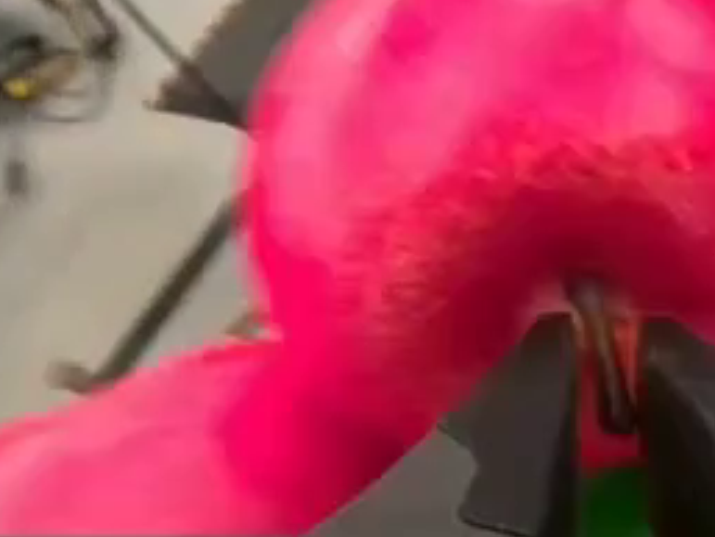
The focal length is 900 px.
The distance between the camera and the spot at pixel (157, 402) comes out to 13.2 centimetres.
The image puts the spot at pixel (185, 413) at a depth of 12.8 centimetres.
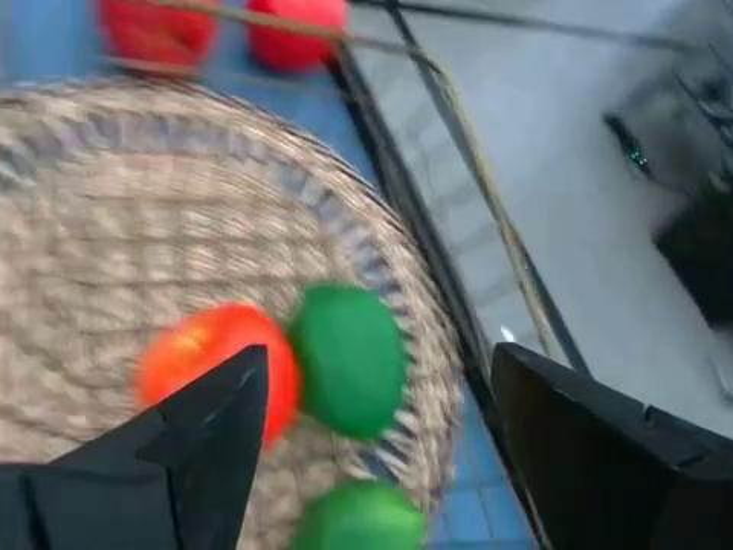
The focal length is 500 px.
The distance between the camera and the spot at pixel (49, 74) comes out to 31.0 centimetres.
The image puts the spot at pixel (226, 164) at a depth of 33.8 centimetres.
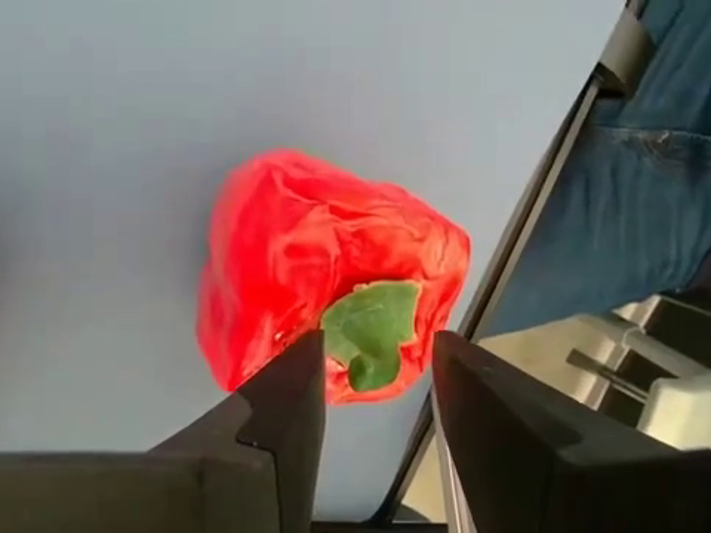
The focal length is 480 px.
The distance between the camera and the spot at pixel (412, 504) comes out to 25.1 centimetres.
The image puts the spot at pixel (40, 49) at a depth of 12.7 centimetres.
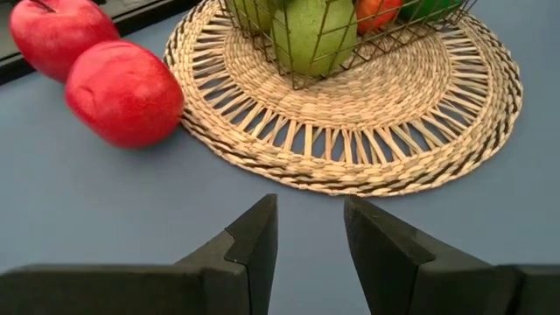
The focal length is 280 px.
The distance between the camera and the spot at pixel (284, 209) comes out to 20.9 centimetres.
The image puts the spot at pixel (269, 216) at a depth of 8.7 centimetres.
